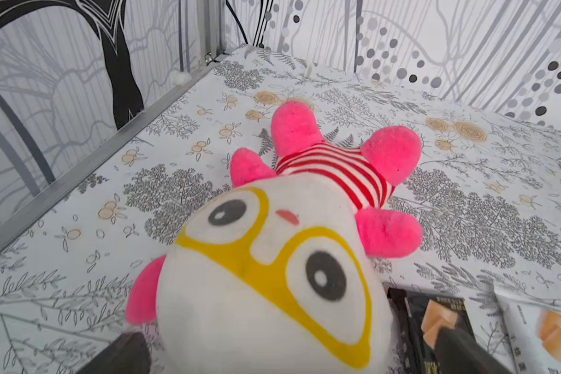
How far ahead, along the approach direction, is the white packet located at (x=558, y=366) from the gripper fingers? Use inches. 2.2 inches
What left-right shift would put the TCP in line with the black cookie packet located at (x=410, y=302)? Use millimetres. Right by 85 millimetres
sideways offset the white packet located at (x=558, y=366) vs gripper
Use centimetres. Right by 17.2 centimetres
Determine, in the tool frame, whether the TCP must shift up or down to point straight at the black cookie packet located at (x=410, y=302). Down
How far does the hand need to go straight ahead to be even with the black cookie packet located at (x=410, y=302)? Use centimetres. 8.4 centimetres
